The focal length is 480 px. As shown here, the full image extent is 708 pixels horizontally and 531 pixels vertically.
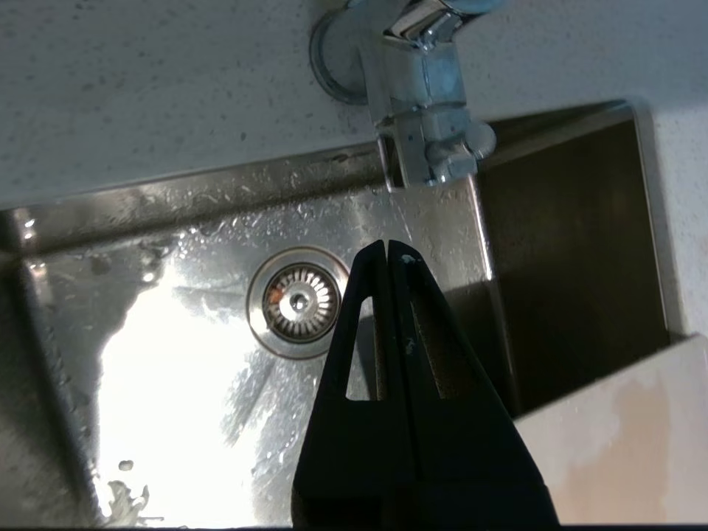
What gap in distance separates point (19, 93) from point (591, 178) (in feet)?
1.319

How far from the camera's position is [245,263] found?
1.475ft

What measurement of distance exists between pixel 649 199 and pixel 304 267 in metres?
0.300

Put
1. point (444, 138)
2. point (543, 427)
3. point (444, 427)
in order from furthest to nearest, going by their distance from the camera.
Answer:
point (543, 427), point (444, 138), point (444, 427)

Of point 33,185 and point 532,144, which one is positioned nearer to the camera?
point 33,185

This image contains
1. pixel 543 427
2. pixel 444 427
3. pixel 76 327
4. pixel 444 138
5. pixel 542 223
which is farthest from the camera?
pixel 542 223

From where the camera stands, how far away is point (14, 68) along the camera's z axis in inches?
7.89

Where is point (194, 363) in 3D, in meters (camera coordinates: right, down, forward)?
(-0.145, 0.089, 0.433)

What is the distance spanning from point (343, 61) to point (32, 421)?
0.316 metres

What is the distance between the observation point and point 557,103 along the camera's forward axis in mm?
328

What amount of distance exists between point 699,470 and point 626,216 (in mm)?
207

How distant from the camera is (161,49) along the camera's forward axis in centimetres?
22.3

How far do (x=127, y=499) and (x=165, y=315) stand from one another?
0.161m

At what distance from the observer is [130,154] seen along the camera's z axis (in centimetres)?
22.1

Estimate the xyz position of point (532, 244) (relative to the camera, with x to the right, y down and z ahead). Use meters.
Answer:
(0.182, -0.021, 0.492)

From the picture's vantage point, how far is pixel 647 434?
0.350 m

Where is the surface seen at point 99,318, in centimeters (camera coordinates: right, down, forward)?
(-21.3, 4.4, 40.0)

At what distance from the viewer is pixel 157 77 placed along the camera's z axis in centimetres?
22.3

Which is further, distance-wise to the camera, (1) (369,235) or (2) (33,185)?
(1) (369,235)

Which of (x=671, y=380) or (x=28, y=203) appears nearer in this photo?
(x=28, y=203)

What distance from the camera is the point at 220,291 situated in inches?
17.39

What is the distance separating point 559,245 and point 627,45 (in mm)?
180

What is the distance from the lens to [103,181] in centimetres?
21.7
